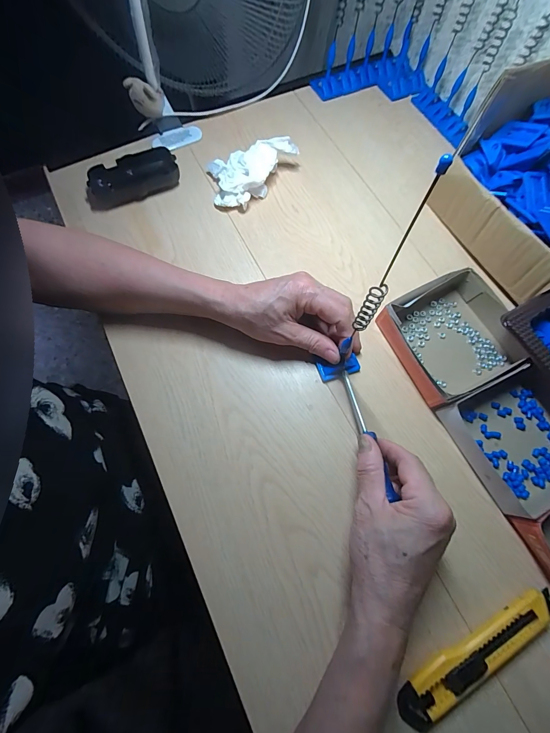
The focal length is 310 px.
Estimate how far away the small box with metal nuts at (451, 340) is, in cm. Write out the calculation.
Edges: (401, 364), (505, 307)
Real span ≈ 13.1 cm
Span in pixels = √((505 - 401)² + (364 - 307)²) = 119 px
Distance from the camera = focal length × real span / span in pixels = 310 × 13.1 / 119 = 34.1 cm
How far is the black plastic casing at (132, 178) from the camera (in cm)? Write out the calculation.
Edges: (86, 192), (177, 164)
Real span ≈ 12.6 cm
Span in pixels = √((177 - 86)² + (192 - 164)²) = 95 px
Distance from the camera = focal length × real span / span in pixels = 310 × 12.6 / 95 = 41.1 cm
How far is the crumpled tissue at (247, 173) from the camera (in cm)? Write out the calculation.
Edges: (216, 192), (299, 154)
Real span ≈ 12.0 cm
Span in pixels = √((299 - 216)² + (192 - 154)²) = 91 px
Distance from the camera = focal length × real span / span in pixels = 310 × 12.0 / 91 = 40.9 cm
